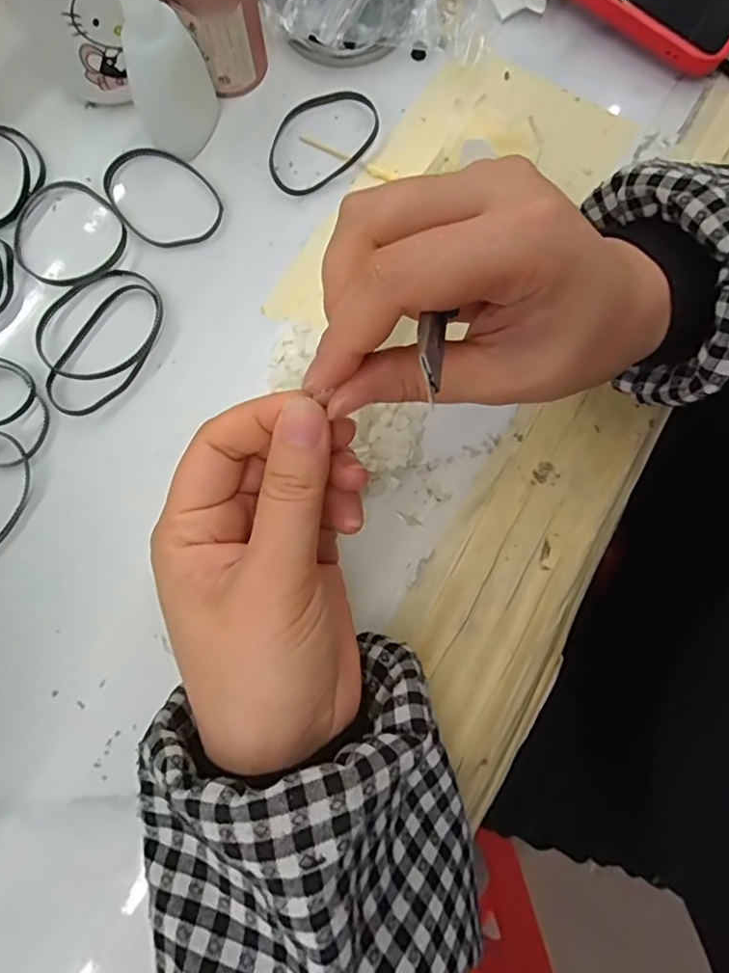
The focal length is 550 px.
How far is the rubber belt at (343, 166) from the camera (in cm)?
30.1
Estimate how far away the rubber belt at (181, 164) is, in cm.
29.3
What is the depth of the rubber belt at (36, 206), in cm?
28.8
